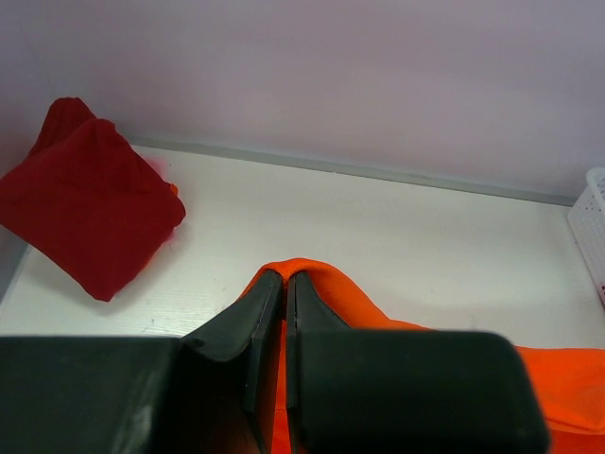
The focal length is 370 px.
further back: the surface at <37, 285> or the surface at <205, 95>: The surface at <205, 95>.
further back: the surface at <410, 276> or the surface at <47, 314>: The surface at <410, 276>.
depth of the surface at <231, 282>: 553 millimeters.
